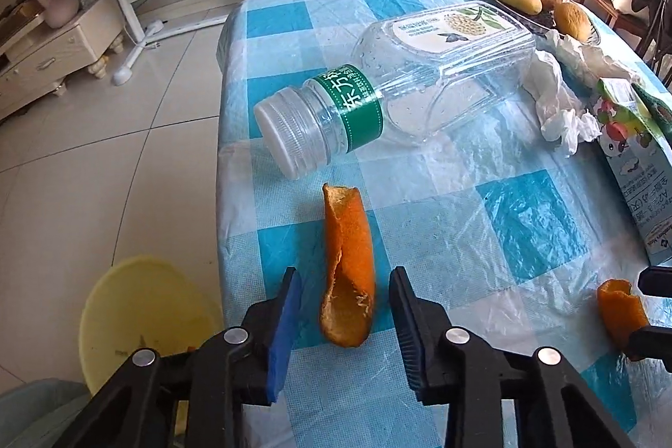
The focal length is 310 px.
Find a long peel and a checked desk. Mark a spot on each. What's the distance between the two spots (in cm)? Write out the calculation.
Long peel: at (349, 269), depth: about 11.1 cm
Checked desk: at (522, 218), depth: about 14.3 cm
Offset in the image plane: about 9.2 cm
Depth offset = 14.3 - 11.1 = 3.2 cm
Straight-line distance = sqrt(offset in the image plane^2 + depth offset^2) = sqrt(9.2^2 + 3.2^2) = 9.7 cm
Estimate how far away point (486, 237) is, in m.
0.139
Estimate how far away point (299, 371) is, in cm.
11.0
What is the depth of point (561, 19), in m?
0.230
